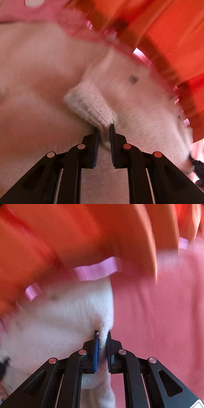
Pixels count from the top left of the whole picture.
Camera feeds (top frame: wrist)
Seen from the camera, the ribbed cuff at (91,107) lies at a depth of 12 cm.
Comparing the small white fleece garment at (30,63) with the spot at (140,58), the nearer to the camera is the small white fleece garment at (30,63).
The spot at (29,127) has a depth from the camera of 9 cm.
